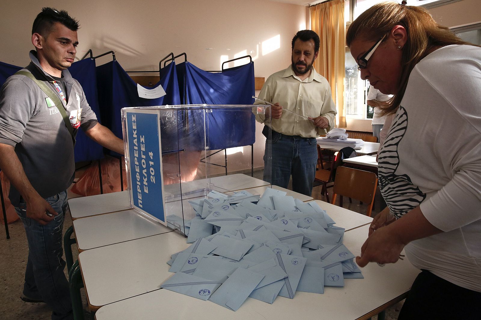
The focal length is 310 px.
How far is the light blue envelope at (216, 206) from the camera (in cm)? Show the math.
Edge pixels: (201, 215), (229, 204)
Real size: about 13.2 cm
Size in pixels = sqrt((229 - 201)^2 + (215 - 204)^2) = 30 px
Distance = focal length * real size / size in pixels = 310 * 13.2 / 30 = 136.4 cm
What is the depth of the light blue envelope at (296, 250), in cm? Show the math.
Edge pixels: (289, 254), (302, 254)
Real size: about 4.2 cm
Size in pixels = 302 - 289 = 13 px
Distance = focal length * real size / size in pixels = 310 * 4.2 / 13 = 100.2 cm
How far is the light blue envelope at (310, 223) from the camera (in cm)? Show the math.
Edge pixels: (298, 219), (326, 225)
Real size: about 11.4 cm
Size in pixels = sqrt((326 - 298)^2 + (225 - 219)^2) = 29 px
Distance = focal length * real size / size in pixels = 310 * 11.4 / 29 = 121.9 cm
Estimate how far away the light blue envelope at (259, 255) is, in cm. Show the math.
Edge pixels: (242, 260), (272, 250)
Real size: about 9.8 cm
Size in pixels = sqrt((272 - 242)^2 + (260 - 250)^2) = 32 px
Distance = focal length * real size / size in pixels = 310 * 9.8 / 32 = 94.9 cm
